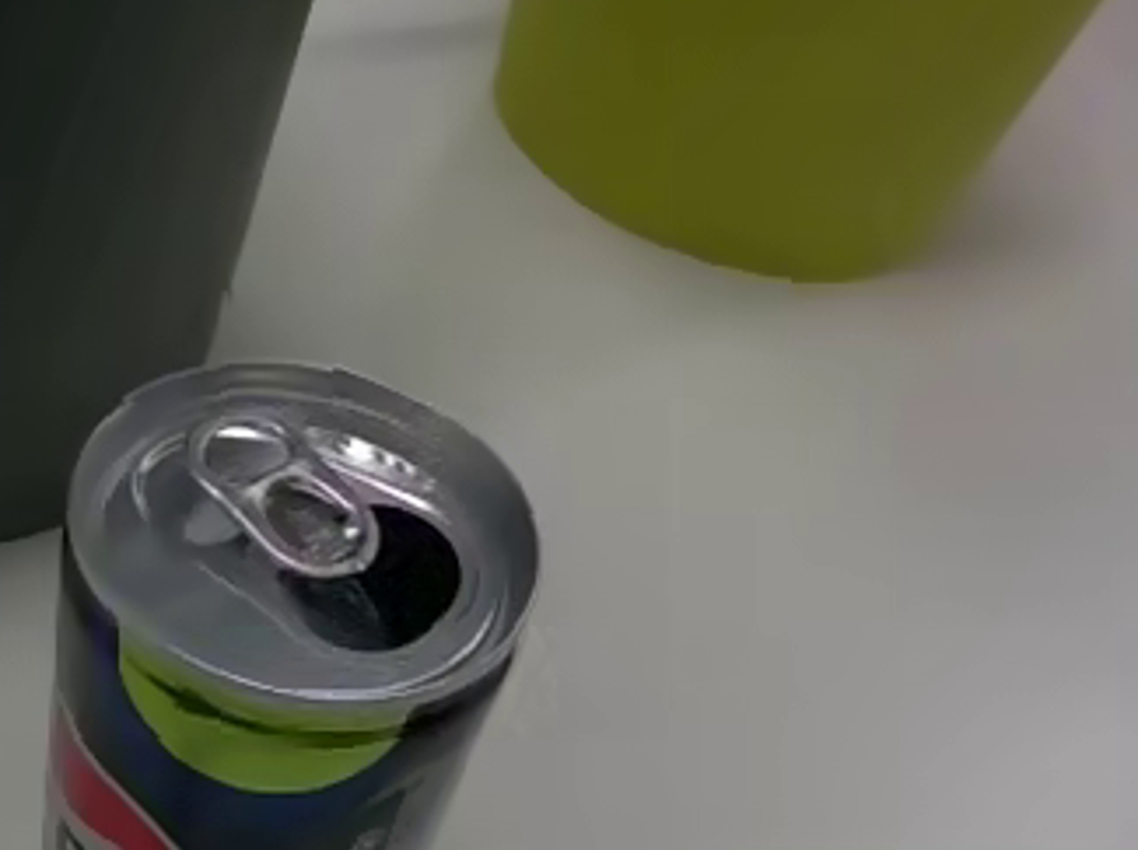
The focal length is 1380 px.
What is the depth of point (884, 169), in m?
0.390
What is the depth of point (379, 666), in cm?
14.0
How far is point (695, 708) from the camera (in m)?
0.289
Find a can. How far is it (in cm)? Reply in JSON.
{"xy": [274, 645], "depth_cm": 13.9}
